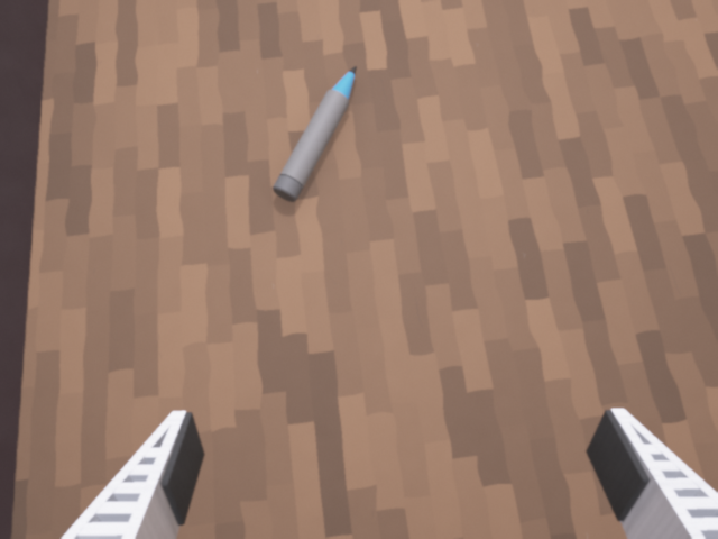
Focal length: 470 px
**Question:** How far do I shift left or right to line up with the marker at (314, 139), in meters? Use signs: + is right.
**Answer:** -0.04

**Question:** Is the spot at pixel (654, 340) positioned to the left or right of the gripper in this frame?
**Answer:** right

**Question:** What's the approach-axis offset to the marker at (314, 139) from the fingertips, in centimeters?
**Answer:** 23

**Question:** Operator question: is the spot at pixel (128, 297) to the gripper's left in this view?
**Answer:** Yes.

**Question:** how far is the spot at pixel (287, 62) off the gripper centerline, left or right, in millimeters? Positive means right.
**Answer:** -57

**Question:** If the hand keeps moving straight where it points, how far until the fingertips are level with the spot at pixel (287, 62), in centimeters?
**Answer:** 30

